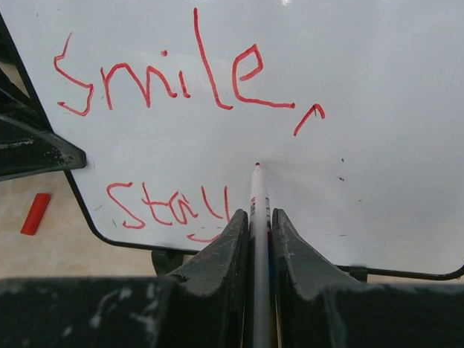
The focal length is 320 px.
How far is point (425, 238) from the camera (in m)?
0.212
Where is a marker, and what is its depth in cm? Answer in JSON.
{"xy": [257, 192], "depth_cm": 16.7}
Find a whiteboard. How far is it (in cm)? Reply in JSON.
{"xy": [417, 88], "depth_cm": 16.6}
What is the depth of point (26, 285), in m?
0.034
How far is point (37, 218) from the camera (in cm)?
31.5
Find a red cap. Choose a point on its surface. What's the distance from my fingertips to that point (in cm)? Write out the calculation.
Where the fingertips would meet: pixel (263, 216), depth ≈ 14.9 cm
Red cap: pixel (35, 213), depth ≈ 31.4 cm
Ahead = object depth - fingertip depth = 31.4 - 14.9 = 16.5 cm
Right of the fingertips ≈ -22.9 cm
Down from the fingertips ≈ 2.0 cm
Straight-line distance = sqrt(ahead^2 + right^2 + down^2) = sqrt(16.5^2 + (-22.9)^2 + 2.0^2) = 28.3 cm
